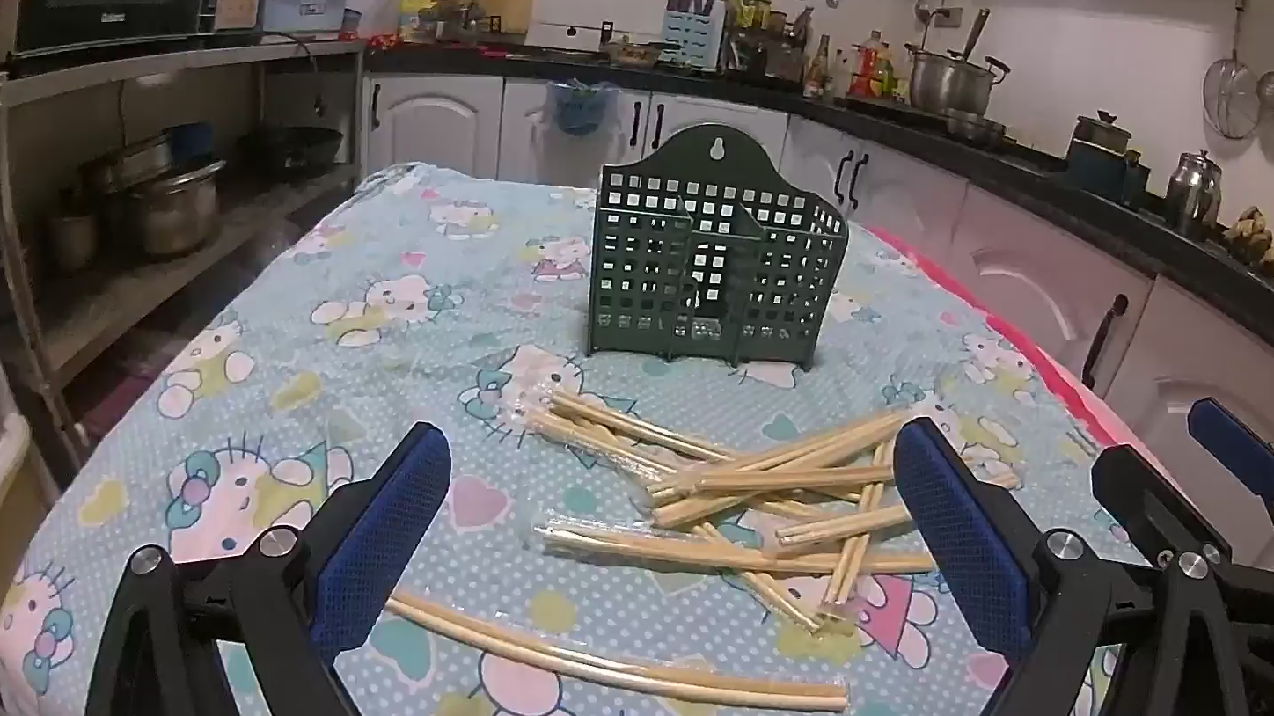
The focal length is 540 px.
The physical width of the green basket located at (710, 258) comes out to 17.6 centimetres.
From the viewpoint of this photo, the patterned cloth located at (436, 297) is 41.8 centimetres away.
